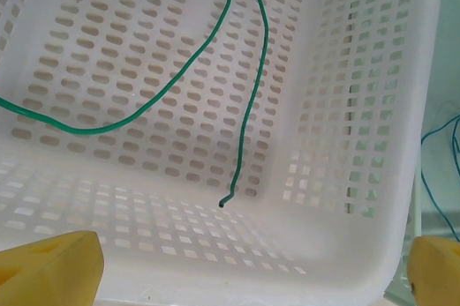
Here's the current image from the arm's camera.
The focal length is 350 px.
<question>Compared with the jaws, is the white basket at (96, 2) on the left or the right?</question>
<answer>Left!</answer>
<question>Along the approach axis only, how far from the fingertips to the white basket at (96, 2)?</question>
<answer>Looks like 17.6 cm.</answer>
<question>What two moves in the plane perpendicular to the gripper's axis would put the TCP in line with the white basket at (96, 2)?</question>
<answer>Move 10.8 cm left and 4.4 cm up.</answer>
